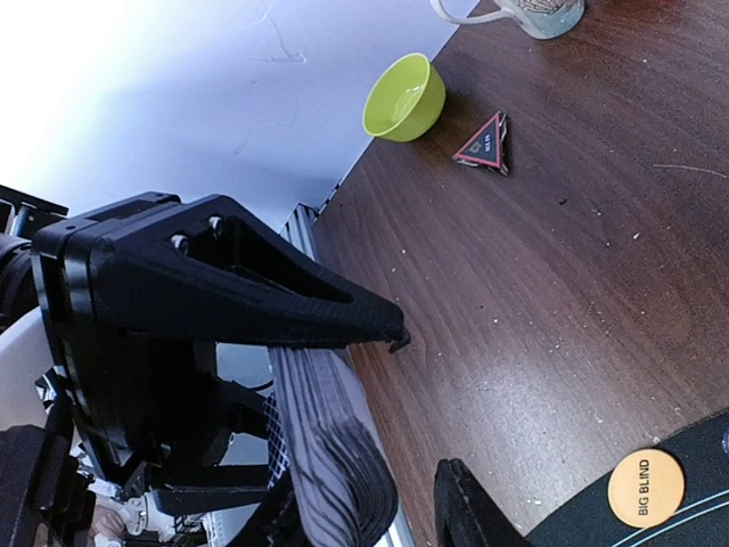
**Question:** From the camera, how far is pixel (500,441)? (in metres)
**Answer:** 0.256 m

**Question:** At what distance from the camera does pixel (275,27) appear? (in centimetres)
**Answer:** 44.0 cm

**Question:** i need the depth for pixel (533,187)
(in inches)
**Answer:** 11.6 in

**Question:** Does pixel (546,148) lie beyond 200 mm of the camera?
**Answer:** yes

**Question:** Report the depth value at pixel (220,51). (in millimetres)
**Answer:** 441 mm

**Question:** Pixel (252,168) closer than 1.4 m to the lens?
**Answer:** yes

